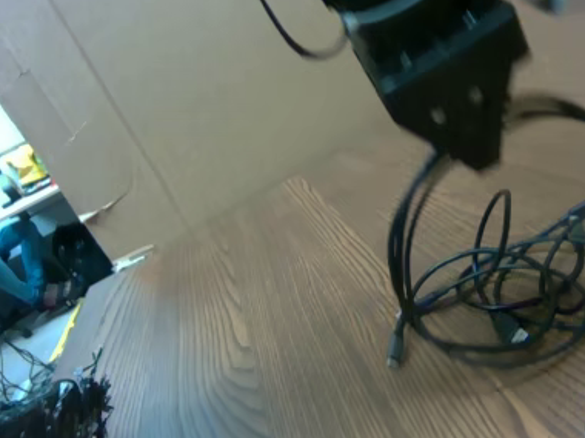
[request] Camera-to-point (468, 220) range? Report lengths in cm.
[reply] 52
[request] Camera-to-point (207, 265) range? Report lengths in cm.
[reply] 76
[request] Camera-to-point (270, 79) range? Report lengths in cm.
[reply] 91
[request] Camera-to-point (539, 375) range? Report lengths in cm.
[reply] 31
